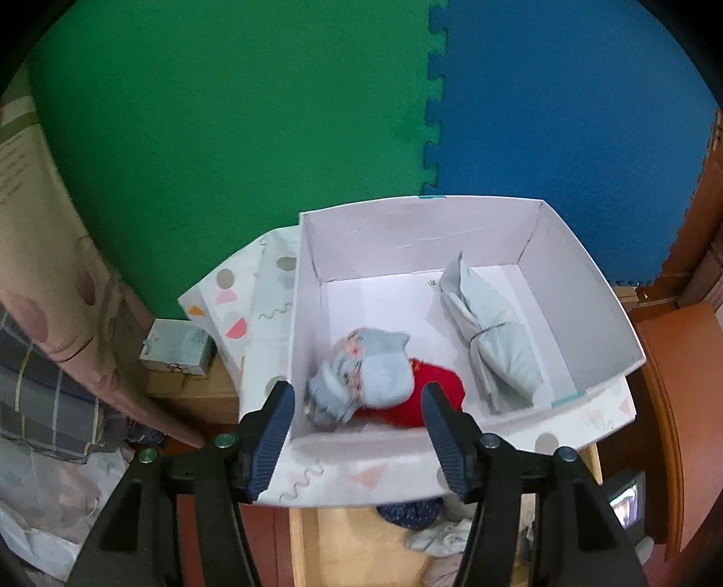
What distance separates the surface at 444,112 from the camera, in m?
0.305
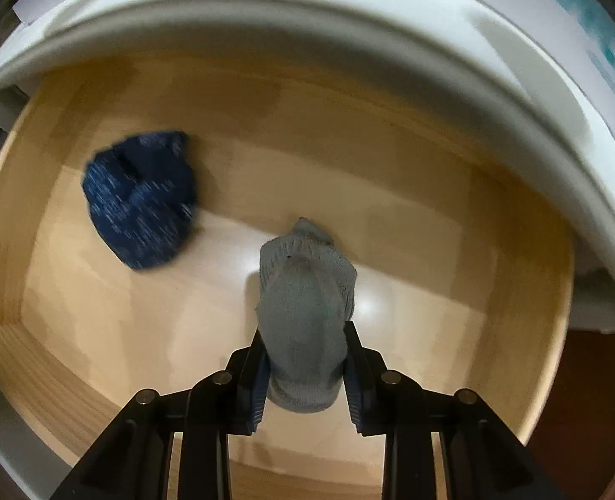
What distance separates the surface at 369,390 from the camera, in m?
0.069
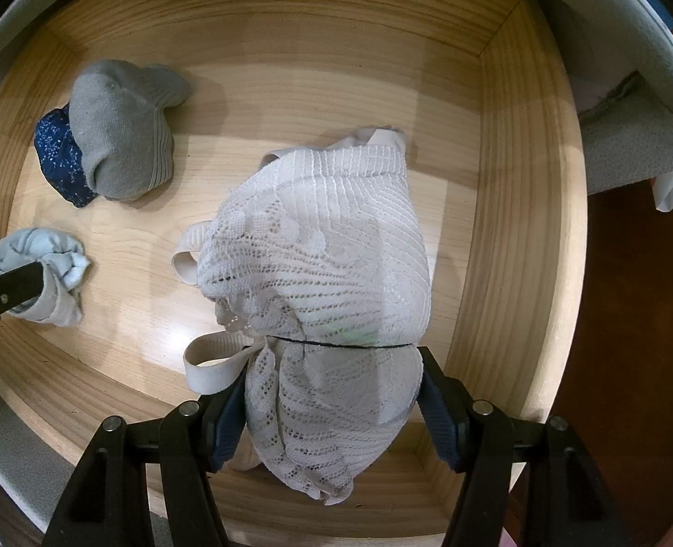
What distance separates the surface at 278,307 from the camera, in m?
0.079
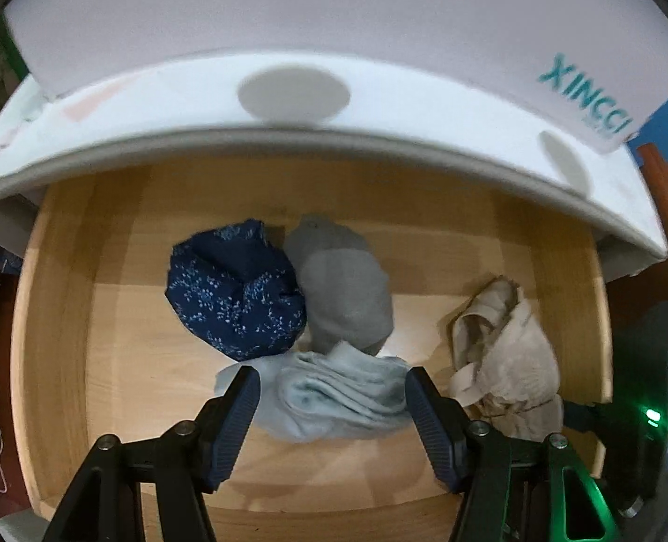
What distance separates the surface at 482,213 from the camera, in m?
0.243
